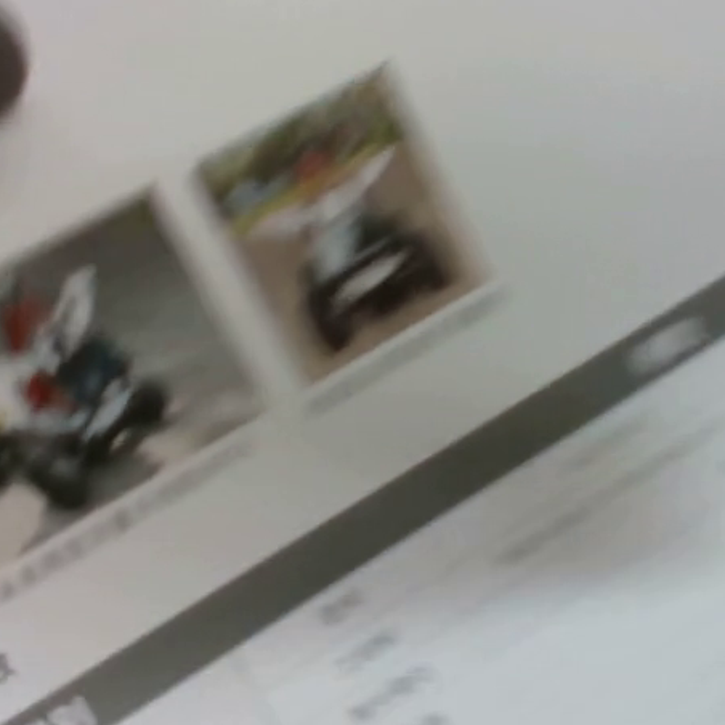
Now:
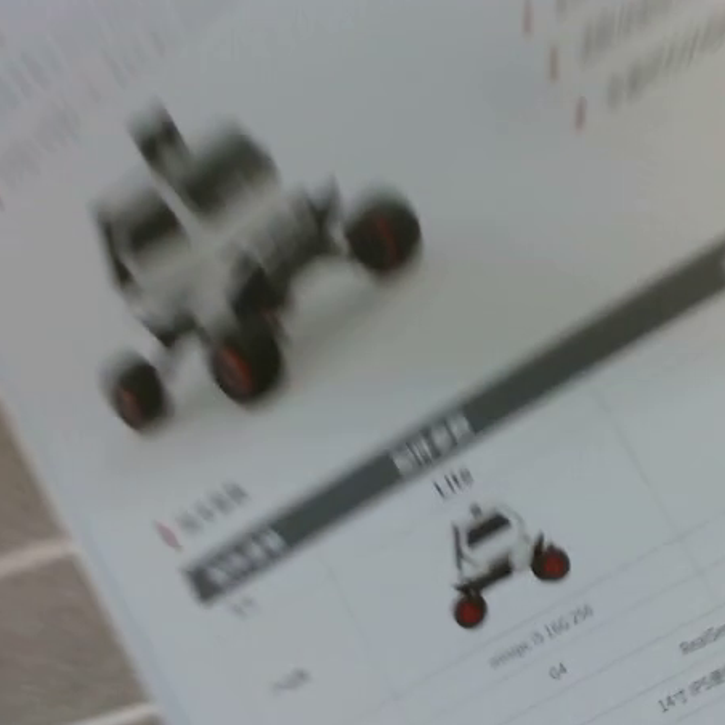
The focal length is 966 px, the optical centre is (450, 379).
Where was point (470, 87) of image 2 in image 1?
out of view
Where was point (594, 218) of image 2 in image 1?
[592, 68]
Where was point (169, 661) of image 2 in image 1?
out of view
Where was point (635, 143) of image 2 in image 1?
out of view
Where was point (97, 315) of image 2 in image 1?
out of view
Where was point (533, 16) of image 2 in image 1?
out of view
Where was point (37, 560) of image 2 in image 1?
out of view
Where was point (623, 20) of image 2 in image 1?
out of view
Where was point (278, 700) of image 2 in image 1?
out of view
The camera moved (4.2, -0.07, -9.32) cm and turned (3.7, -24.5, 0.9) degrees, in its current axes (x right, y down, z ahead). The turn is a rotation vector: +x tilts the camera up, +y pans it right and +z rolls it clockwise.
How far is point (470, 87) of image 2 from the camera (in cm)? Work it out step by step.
Match in image 1: out of view, so can't triangulate
Depth by eye ≈ 21.7 cm
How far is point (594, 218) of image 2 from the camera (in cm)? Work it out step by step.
Match in image 1: (592, 68)
Lens distortion: small
With the camera's turn undone = (592, 68) rotated by (-3.7, 24.5, -0.9) degrees = (1060, 83)
Disparity in x = 1060 - 594 = 466 px
Pixels from centre = 1060 - 450 = 610 px
Depth = (focal length · move right - pixels from centre · move ahead) / disparity = (966 · 4.2 - 610 · (-9.32)) / 466 = (4057.2 - (-5685.2)) / 466 = 9742.4 / 466 = 20.9 cm
